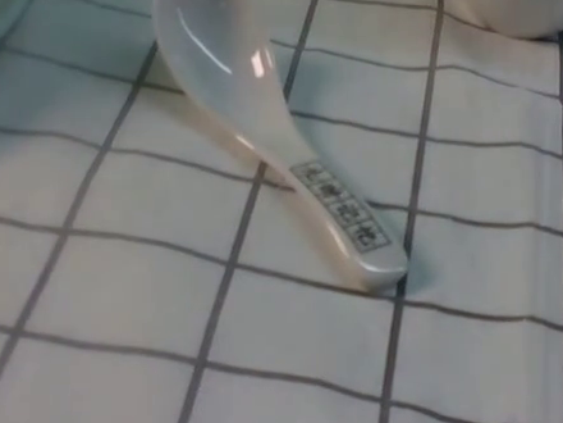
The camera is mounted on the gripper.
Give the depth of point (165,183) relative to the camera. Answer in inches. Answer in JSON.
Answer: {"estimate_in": 14.0}
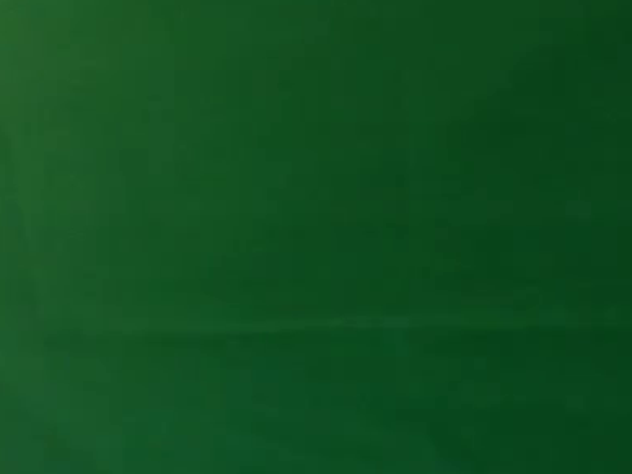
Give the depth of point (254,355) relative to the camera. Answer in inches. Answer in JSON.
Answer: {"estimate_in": 28.0}
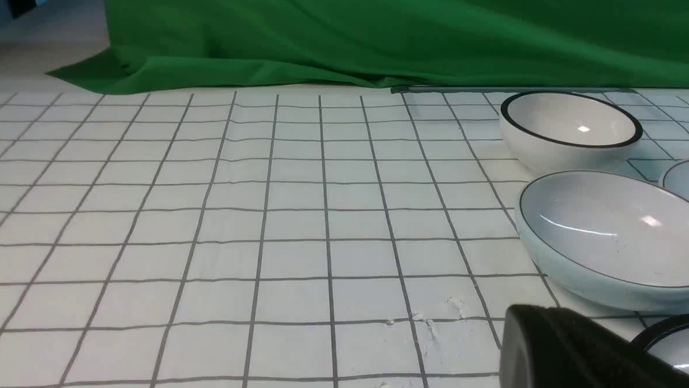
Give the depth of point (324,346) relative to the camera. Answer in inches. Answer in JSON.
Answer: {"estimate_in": 11.7}
